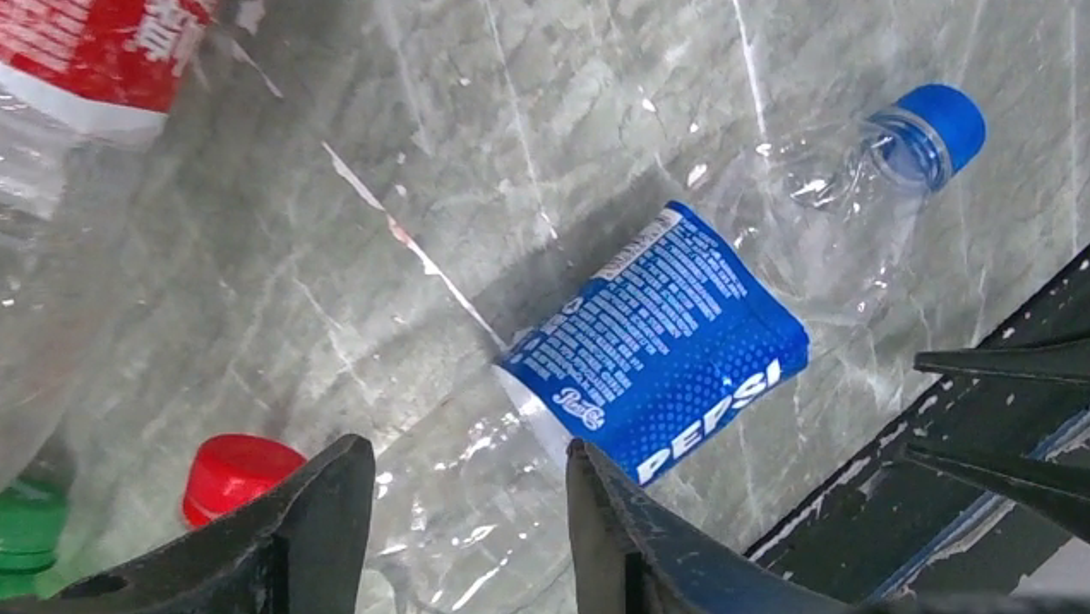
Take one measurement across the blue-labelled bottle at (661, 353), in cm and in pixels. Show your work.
Real size ≈ 24.3 cm
Endpoints: (384, 574), (974, 104)
Size in pixels = √((974 - 384)² + (574 - 104)²) = 754 px
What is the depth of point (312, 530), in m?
0.109
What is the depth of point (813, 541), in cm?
29.9
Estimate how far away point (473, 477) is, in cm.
25.3
